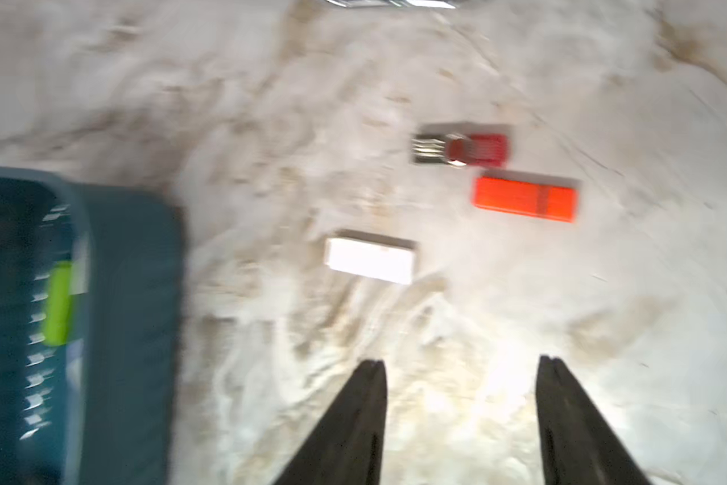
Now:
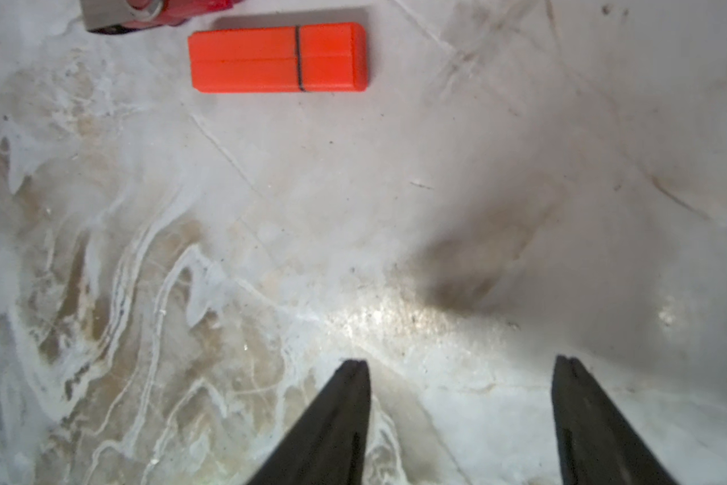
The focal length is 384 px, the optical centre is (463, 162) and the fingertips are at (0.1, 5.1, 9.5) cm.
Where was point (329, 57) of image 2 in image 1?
[558, 203]
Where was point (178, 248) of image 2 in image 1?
[427, 293]
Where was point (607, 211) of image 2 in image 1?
[704, 306]
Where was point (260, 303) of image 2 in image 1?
[477, 335]
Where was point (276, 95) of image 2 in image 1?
[521, 216]
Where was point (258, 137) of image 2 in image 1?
[498, 235]
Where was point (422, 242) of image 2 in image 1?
[593, 310]
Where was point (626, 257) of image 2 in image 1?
[714, 332]
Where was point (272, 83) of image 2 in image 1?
[522, 210]
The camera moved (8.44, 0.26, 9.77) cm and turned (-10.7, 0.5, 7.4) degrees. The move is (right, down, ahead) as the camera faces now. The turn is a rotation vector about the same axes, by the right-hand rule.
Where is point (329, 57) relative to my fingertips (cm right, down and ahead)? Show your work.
Match in image 1: (558, 203)
Lens distortion: small
Corrected for the turn = (558, 203) rotated by (10.7, -0.5, -7.4) degrees = (554, 119)
Parallax in x = 554 - 329 = 225 px
Pixels from centre = 554 - 463 = 91 px
Depth = (focal length * move right - pixels from centre * move ahead) / parallax = (384 * 8.44 - 91 * 9.77) / 225 = (3240.96 - 889.07) / 225 = 2351.89 / 225 = 10.5 cm
Right of the camera = (x - centre x) * depth / focal length = (329 - 463) * 10.5 / 384 = -3.7 cm
Down from the camera = (y - centre y) * depth / focal length = (57 - 162) * 10.5 / 384 = -2.9 cm
From the fingertips = (right, down, depth) - fingertips = (-3.7, -2.9, 10.5) - (0.1, 5.1, 9.5) = (-3.8, -8.0, 1.0) cm
Between the fingers? no
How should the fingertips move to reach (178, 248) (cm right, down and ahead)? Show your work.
Match in image 1: (427, 293)
Lens distortion: small
Corrected for the turn = (427, 293) rotated by (10.7, -0.5, -7.4) degrees = (437, 221)
Parallax in x = 437 - 178 = 259 px
Pixels from centre = 437 - 463 = -26 px
Depth = (focal length * move right - pixels from centre * move ahead) / parallax = (384 * 8.44 - (-26) * 9.77) / 259 = (3240.96 - (-254.02)) / 259 = 3494.98 / 259 = 13.5 cm
Right of the camera ~ -10.0 cm
Down from the camera ~ 2.8 cm
From the fingertips = (right, down, depth) - fingertips = (-10.0, 2.8, 13.5) - (0.1, 5.1, 9.5) = (-10.1, -2.3, 4.0) cm
Between the fingers? no
